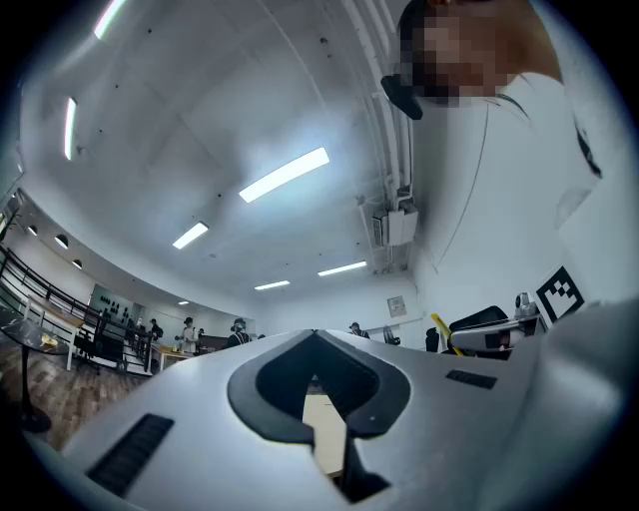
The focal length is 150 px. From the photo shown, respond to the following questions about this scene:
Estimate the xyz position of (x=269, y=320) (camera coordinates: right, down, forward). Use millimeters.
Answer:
(-1791, 2427, 5148)

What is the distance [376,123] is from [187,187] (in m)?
3.29

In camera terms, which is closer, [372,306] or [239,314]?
[372,306]

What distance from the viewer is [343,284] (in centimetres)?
471.3

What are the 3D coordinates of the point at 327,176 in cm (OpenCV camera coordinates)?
(17.3, -133.3, 235.7)

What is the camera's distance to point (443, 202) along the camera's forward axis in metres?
1.70

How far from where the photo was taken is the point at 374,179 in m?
2.19

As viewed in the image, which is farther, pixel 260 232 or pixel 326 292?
pixel 326 292

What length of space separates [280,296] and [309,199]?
3990 mm

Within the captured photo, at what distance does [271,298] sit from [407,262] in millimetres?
4905

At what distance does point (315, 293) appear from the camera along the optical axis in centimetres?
498.3

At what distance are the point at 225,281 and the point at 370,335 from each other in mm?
4817

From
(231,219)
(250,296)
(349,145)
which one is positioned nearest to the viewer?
(349,145)

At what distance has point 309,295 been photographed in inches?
197.93

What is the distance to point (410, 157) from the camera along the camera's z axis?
52.93 inches

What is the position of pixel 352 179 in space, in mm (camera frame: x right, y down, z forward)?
(600, -1301, 2372)

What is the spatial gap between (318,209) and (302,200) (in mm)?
366

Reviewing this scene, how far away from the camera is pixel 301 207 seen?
9.265 ft

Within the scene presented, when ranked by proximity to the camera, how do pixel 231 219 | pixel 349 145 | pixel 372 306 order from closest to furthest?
pixel 349 145, pixel 231 219, pixel 372 306

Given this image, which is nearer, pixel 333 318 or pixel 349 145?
pixel 349 145

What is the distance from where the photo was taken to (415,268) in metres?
3.50

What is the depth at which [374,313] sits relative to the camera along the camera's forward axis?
13.025ft

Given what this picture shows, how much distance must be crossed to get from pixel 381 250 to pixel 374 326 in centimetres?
214.9
